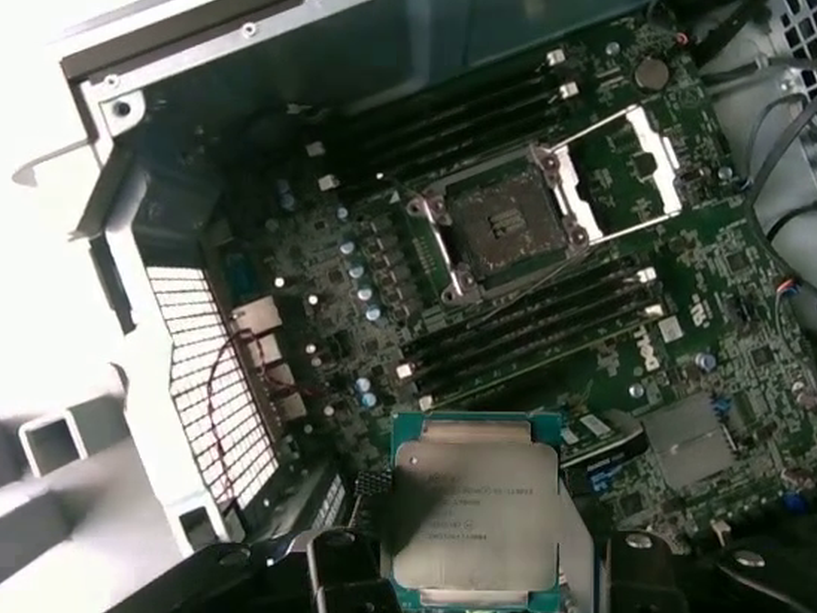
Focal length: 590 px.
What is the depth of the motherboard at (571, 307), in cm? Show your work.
Actual span ~ 30.1 cm
Edge pixels: (270, 401), (762, 249)
Span in pixels = sqrt((762 - 270)**2 + (401 - 249)**2) = 515 px
Depth = focal length * actual span / span in pixels = 590 * 30.1 / 515 = 34.5 cm
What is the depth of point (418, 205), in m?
0.347
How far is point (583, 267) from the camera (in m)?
0.350
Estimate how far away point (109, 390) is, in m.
0.359
